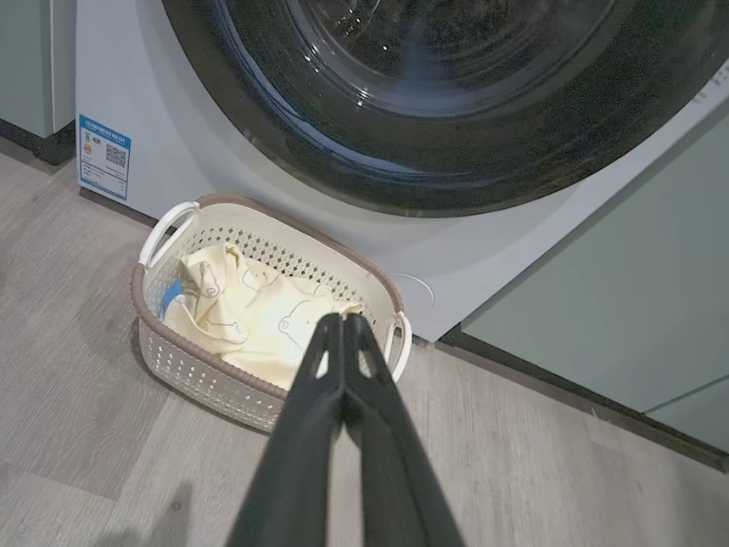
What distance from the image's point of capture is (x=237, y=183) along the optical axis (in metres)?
0.524

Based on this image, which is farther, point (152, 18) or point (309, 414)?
point (152, 18)

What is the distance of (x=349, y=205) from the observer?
0.523 meters

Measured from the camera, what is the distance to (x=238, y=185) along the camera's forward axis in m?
0.528

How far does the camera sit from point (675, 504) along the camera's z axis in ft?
2.632

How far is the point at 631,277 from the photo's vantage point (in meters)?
0.545

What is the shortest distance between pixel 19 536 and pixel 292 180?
44.8cm

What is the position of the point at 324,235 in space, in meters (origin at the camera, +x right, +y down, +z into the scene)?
(-0.055, -0.051, 0.560)

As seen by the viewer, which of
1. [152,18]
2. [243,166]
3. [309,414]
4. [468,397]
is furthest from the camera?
[468,397]

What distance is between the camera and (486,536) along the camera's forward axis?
57.0 cm

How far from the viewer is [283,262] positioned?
0.578 metres

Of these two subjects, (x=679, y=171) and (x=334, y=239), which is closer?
(x=679, y=171)

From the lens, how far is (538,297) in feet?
1.953

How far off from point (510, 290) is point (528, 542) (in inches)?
14.13

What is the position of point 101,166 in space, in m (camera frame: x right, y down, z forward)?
(-0.359, -0.146, 0.537)

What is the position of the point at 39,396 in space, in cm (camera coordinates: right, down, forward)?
(-35.0, 13.3, 42.2)

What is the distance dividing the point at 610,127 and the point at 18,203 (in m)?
0.734

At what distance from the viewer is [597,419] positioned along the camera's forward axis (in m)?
0.847

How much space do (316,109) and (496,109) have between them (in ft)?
0.593

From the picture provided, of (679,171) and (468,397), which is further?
(468,397)

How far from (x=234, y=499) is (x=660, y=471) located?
0.846 meters

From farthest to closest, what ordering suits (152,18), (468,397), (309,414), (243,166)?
(468,397)
(243,166)
(152,18)
(309,414)

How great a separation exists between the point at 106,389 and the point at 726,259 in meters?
0.752
